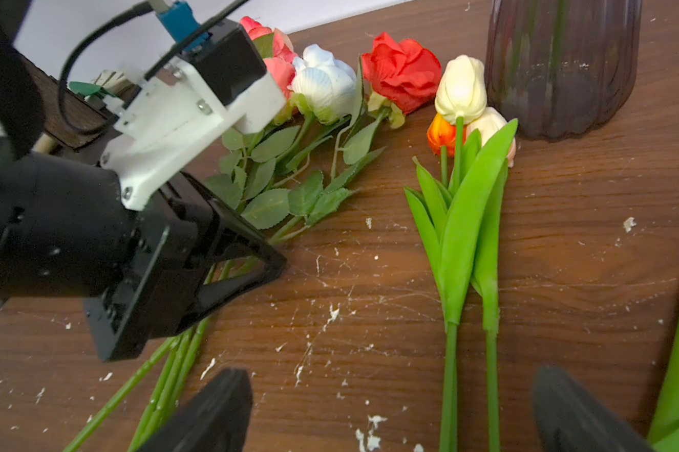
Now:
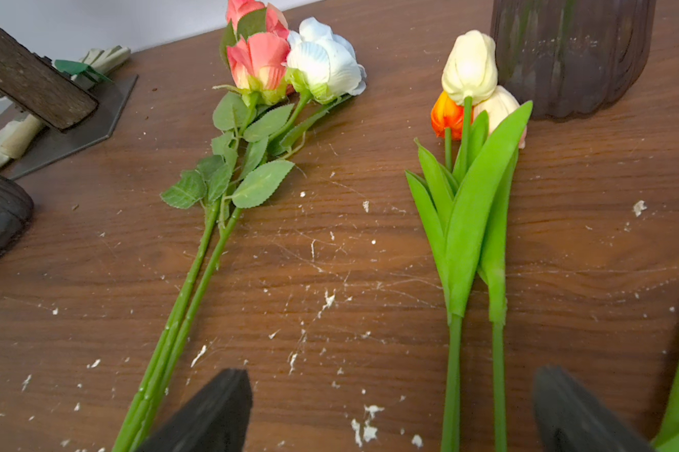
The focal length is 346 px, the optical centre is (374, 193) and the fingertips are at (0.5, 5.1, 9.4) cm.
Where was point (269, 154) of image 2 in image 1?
[277, 174]
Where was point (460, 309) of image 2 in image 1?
[455, 317]
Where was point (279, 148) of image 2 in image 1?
[286, 168]
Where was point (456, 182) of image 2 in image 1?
[450, 197]
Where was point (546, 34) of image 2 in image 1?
[538, 57]
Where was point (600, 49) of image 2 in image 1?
[590, 72]
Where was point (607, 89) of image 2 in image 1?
[597, 110]
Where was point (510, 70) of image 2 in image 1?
[505, 92]
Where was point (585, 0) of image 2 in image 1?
[573, 26]
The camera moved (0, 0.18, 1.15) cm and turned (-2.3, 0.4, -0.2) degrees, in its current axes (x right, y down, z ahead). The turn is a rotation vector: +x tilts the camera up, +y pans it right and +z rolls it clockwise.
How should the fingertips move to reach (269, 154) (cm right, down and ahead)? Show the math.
Same point in image 1: (277, 174)
Lens distortion: small
Without the rotation = (277, 174) rotated by (2.3, -0.4, 0.2) degrees = (274, 160)
Disparity in y = 160 - 154 = 6 px, too small to triangulate
Depth ~ 32.0 cm
Right of the camera ~ -9.7 cm
Down from the camera ~ -3.4 cm
From the fingertips = (right, down, depth) - fingertips = (-9.7, -3.4, 32.0) - (0.5, 5.1, 9.4) = (-10.2, -8.5, 22.6) cm
Between the fingers? no
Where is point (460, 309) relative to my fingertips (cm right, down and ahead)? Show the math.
Same point in image 1: (455, 317)
Lens distortion: small
Without the rotation = (455, 317) rotated by (2.3, -0.4, 0.2) degrees = (451, 302)
Disparity in x = 451 - 460 = -9 px, too small to triangulate
Depth ~ 17.6 cm
Right of the camera ~ 4.3 cm
Down from the camera ~ 5.5 cm
From the fingertips = (right, down, depth) - fingertips = (4.3, 5.5, 17.6) - (0.5, 5.1, 9.4) = (3.8, 0.4, 8.2) cm
Between the fingers? no
